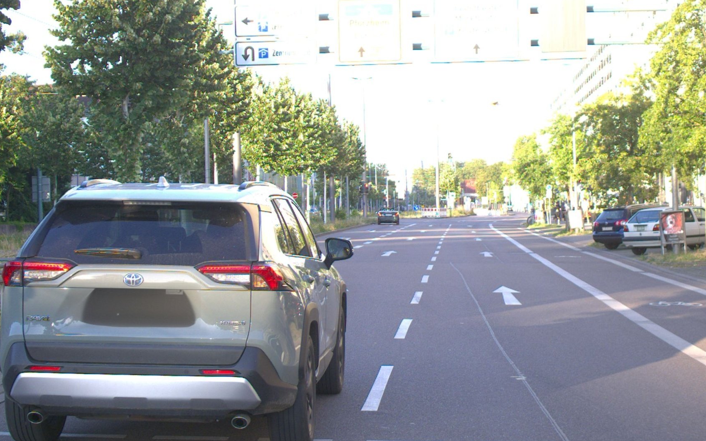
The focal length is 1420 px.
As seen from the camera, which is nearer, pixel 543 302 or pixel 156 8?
pixel 543 302

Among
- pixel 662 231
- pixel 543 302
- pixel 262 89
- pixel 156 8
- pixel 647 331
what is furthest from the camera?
pixel 262 89

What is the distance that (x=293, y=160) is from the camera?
5775 centimetres

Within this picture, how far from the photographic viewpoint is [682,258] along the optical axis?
39.1 metres

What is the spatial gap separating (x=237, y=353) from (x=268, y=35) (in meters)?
33.5

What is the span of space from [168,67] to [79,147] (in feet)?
136

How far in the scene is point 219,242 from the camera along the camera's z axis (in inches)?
303

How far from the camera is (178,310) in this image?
7462mm

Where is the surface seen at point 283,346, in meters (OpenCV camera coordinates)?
(-0.37, 0.67, 7.64)

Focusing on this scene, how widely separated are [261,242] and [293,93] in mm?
49945

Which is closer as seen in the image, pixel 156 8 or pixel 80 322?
pixel 80 322

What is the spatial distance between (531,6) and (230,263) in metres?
33.3

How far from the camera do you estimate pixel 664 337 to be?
701 inches

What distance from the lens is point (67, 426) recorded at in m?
7.47

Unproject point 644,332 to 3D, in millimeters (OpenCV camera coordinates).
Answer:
(3796, 1451, 18567)

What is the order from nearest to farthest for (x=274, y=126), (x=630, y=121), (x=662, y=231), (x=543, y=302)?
(x=543, y=302), (x=662, y=231), (x=630, y=121), (x=274, y=126)

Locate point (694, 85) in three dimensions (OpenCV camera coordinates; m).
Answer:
(8.72, -3.43, 36.47)

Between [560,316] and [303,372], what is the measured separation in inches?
536

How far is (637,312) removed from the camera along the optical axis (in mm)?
21632

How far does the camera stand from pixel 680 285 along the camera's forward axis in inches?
1159

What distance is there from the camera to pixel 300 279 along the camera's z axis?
857cm

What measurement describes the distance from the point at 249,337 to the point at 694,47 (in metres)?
29.4

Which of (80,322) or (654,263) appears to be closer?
(80,322)
